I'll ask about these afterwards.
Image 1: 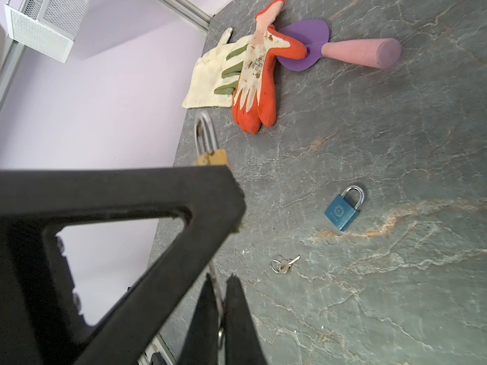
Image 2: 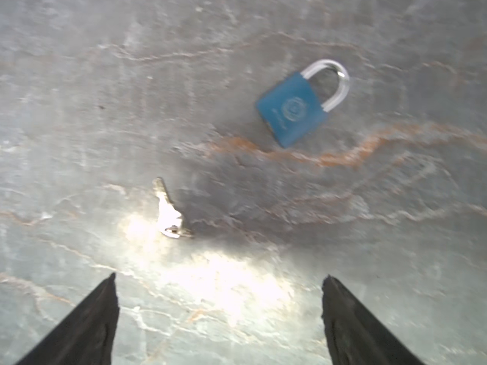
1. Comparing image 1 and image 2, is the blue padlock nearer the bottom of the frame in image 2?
No.
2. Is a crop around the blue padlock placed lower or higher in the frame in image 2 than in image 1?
Higher.
